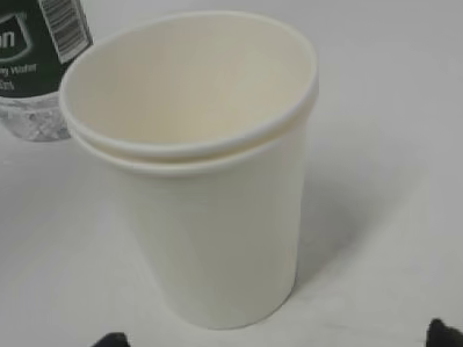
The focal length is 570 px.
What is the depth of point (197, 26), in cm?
18.5
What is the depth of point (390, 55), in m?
0.34
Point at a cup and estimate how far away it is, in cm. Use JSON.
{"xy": [201, 181], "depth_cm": 14.7}
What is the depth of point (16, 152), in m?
0.29
